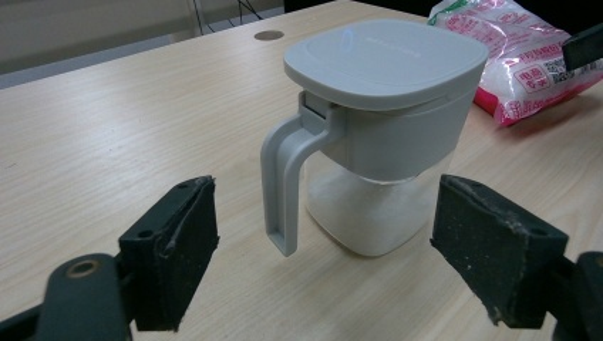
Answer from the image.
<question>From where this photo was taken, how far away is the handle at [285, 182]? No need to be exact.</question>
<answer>about 13 centimetres</answer>
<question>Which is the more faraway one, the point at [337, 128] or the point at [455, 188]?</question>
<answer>the point at [337, 128]</answer>
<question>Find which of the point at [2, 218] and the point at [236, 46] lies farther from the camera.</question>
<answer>the point at [236, 46]</answer>
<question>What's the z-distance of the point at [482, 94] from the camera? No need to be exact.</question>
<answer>about 29 centimetres</answer>
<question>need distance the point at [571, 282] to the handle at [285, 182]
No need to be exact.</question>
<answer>about 9 centimetres</answer>
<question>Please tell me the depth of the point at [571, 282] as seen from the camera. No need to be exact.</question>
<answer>about 6 centimetres</answer>
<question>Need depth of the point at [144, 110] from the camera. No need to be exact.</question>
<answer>about 34 centimetres</answer>
